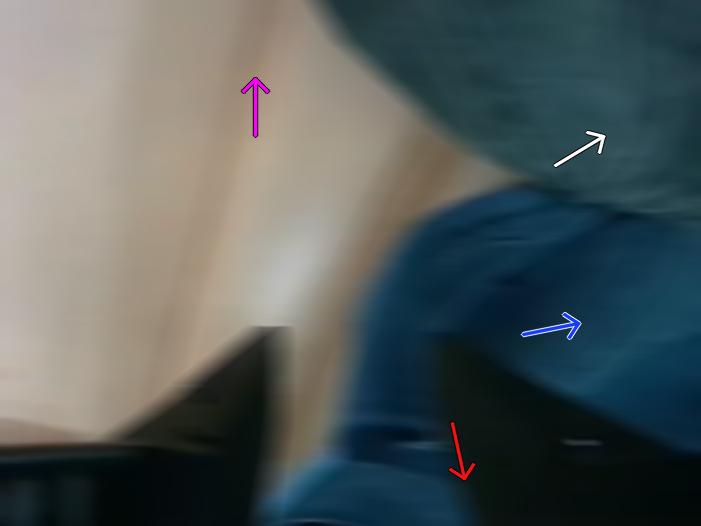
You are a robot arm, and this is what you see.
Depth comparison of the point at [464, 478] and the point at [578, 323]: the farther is the point at [578, 323].
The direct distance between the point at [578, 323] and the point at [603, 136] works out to 6.9 cm.
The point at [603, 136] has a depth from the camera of 15.1 cm.
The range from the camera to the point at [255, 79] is 15.7 cm.
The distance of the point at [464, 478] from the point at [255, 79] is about 13.3 cm.
